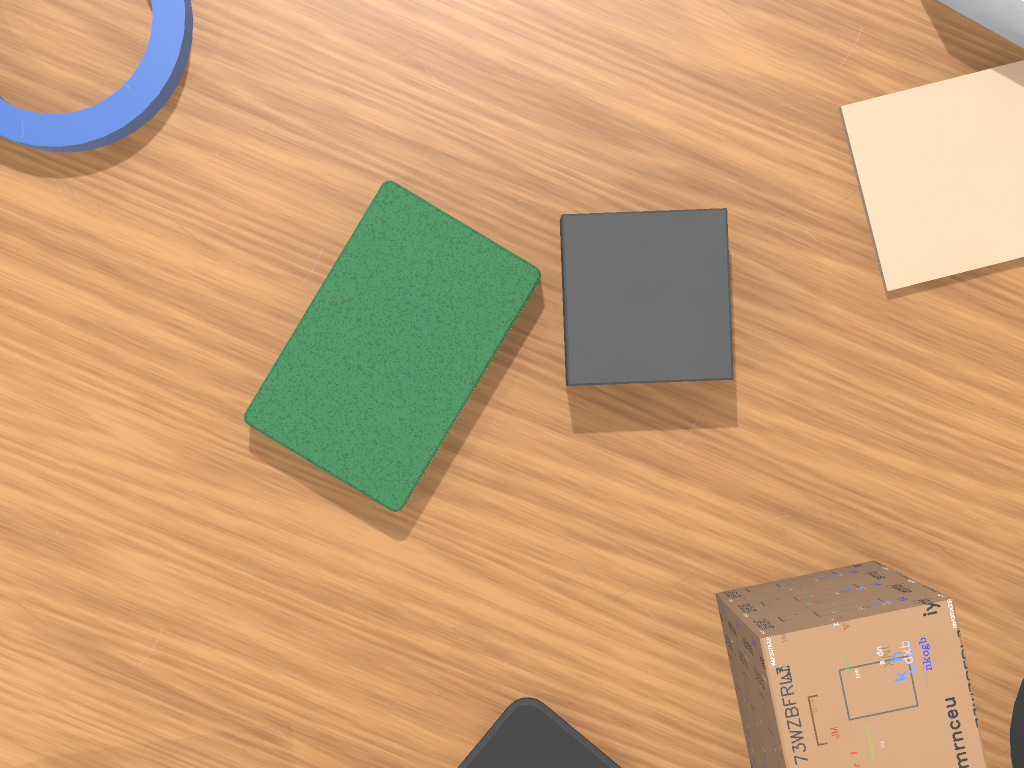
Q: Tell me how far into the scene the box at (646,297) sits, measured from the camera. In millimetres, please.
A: 934
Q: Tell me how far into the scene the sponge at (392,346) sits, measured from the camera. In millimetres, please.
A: 946
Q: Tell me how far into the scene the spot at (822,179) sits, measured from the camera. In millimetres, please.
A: 971
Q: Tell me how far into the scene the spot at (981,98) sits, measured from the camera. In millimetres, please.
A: 964
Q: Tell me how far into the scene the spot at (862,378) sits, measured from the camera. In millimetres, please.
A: 971
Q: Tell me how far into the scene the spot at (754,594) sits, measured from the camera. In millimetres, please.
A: 935
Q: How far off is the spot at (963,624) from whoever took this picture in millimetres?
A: 971
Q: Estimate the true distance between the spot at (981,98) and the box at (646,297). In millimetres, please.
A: 156
